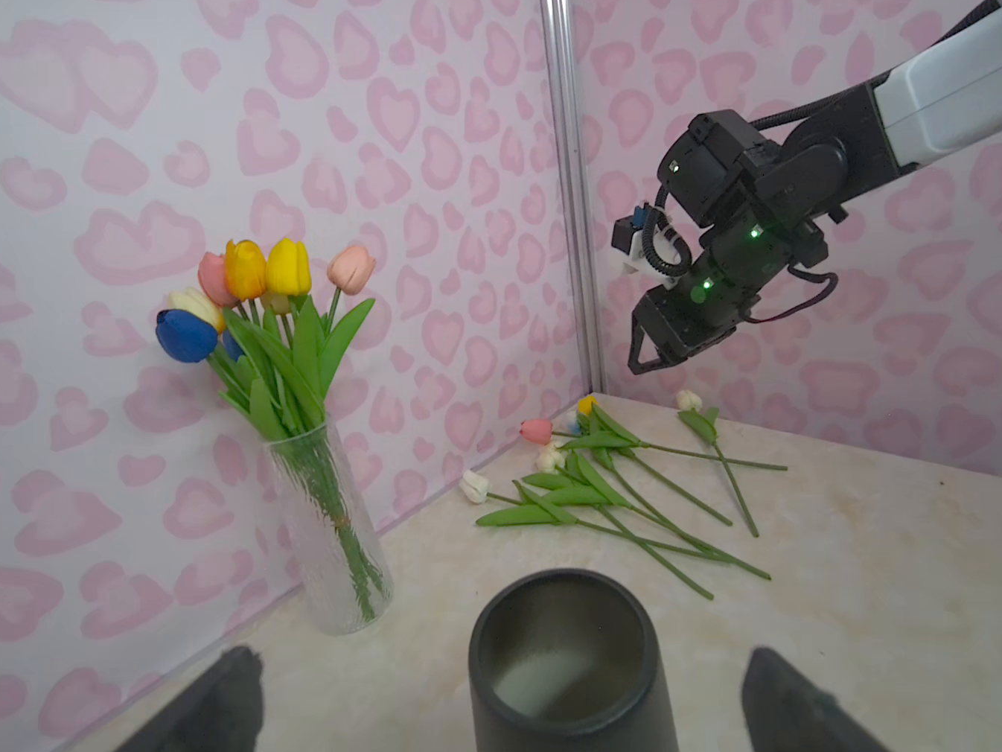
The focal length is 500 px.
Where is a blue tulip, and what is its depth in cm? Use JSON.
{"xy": [184, 336], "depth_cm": 37.8}
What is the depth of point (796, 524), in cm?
51.3
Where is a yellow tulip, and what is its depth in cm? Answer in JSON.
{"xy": [288, 267], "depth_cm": 40.2}
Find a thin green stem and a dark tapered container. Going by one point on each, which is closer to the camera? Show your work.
Thin green stem: pixel (641, 462), depth ≈ 65.9 cm
Dark tapered container: pixel (576, 741), depth ≈ 15.3 cm
Compare the depths: 15.3 < 65.9
Closer to the camera: dark tapered container
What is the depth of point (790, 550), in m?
0.486
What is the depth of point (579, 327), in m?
0.894
